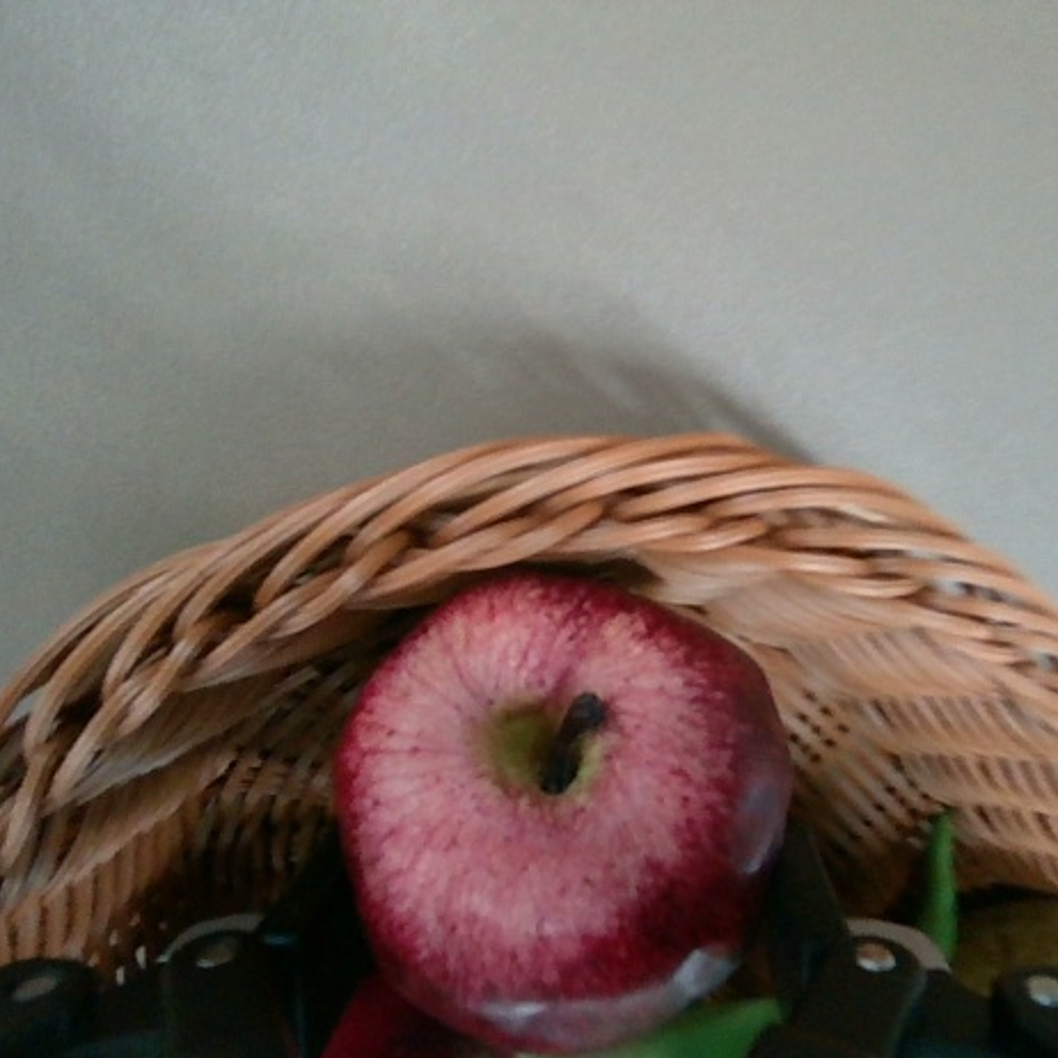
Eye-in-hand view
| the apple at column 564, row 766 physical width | 65 millimeters |
